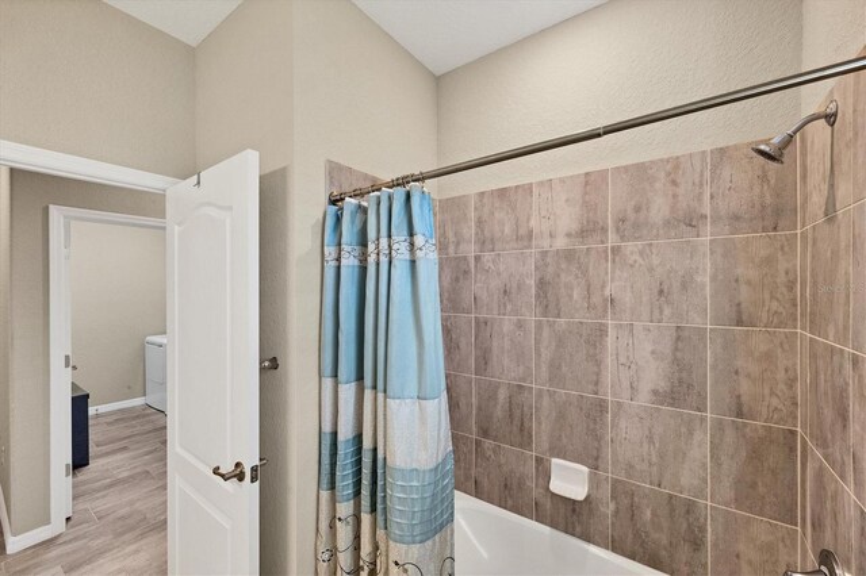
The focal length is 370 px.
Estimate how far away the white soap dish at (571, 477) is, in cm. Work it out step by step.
Endpoints: (569, 461), (569, 499)
Physical size ≈ 15.4 cm
Size in pixels = 499 - 461 = 38 px
Distance = focal length · physical size / size in pixels = 370 · 15.4 / 38 = 149.9 cm
